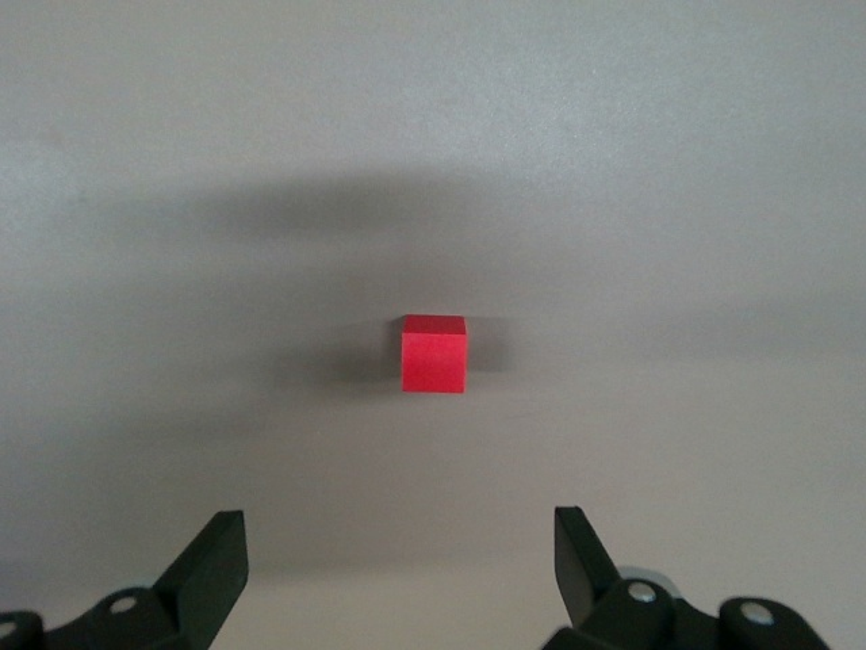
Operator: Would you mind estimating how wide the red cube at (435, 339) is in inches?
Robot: around 1.4 inches
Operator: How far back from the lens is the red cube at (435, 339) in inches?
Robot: around 11.2 inches
